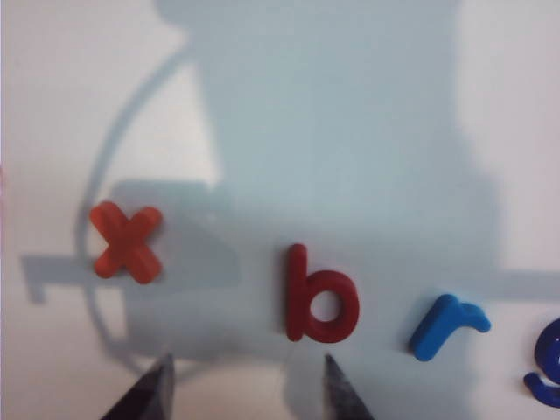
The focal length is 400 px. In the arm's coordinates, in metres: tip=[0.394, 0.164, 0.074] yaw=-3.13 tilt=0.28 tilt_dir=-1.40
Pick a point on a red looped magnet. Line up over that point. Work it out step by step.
Red looped magnet: pixel (304, 288)
Going straight down, the gripper lands at: (265, 292)
Error right in the image ≈ 0.012 m
Error up in the image ≈ 0.004 m
Image right, in the arm's axes = (cos(yaw), sin(yaw)) = (cos(-3.13), sin(-3.13)) = (-1.000, -0.012)
Image up, in the arm's axes = (-sin(yaw), cos(yaw)) = (0.012, -1.000)
Move = error right × image right + error up × image up = 0.012 × (-1.000, -0.012) + 0.004 × (0.012, -1.000) = (-0.012, -0.004) m
New position = tip + move = (0.394, 0.164) + (-0.012, -0.004) = (0.382, 0.160) m
Distance to move = √((-0.012)² + (-0.004)²) = 0.013 m
Lined up before the move (within 0.02 m)? 0.013 < 0.02, so yes
